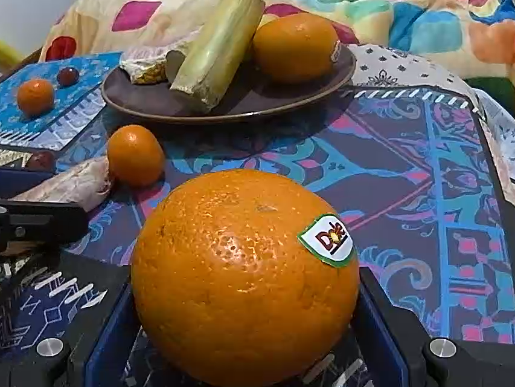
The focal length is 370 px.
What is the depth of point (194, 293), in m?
0.085
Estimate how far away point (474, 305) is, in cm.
12.1
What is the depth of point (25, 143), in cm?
26.1
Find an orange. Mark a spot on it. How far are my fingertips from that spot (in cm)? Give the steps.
Where the fingertips would meet: at (246, 285), depth ~ 12.9 cm
Orange: at (235, 300), depth ~ 8.4 cm
Ahead = object depth - fingertip depth = 8.4 - 12.9 = -4.5 cm
Right of the fingertips ~ -0.3 cm
Down from the fingertips ~ -0.9 cm
Total distance = sqrt(ahead**2 + right**2 + down**2) = sqrt((-4.5)**2 + (-0.3)**2 + (-0.9)**2) = 4.6 cm
